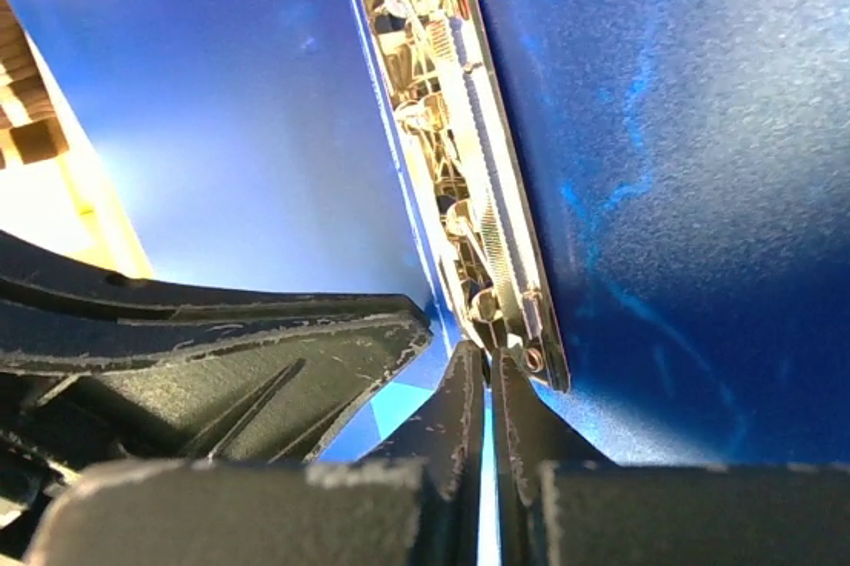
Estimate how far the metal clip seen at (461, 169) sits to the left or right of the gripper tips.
left: 0.6 cm
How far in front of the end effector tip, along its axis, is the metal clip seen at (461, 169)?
2.4 cm
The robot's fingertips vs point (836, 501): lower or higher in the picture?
higher
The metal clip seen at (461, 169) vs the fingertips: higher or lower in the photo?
higher
